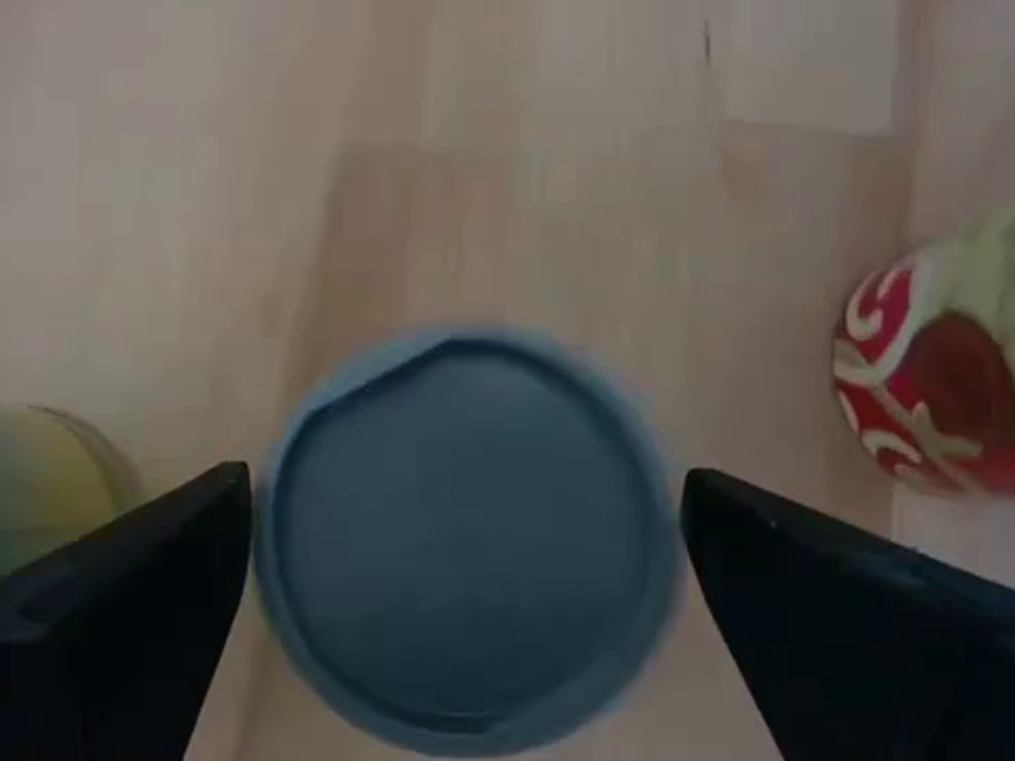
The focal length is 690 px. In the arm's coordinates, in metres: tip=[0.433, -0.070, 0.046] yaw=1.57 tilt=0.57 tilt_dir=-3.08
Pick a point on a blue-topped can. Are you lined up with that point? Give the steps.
Blue-topped can: pixel (459, 571)
Where the gripper would land: (485, 507)
Gap right in the picture ≈ -0.005 m
Gap up in the picture ≈ -0.009 m
Picture right, in the arm's axes = (cos(yaw), sin(yaw)) = (cos(1.57), sin(1.57)) = (0.001, 1.000)
Picture up, in the arm's axes = (-sin(yaw), cos(yaw)) = (-1.000, 0.001)
Move = gap right × picture right + gap up × picture up = -0.005 × (0.001, 1.000) + (-0.009) × (-1.000, 0.001) = (0.009, -0.005) m
Goal = tip + move = (0.433, -0.070) + (0.009, -0.005) = (0.442, -0.075) m
Length of the move = √(0.009² + (-0.005)²) = 0.010 m
Lined up (within 0.02 m)? 0.010 < 0.02, so yes
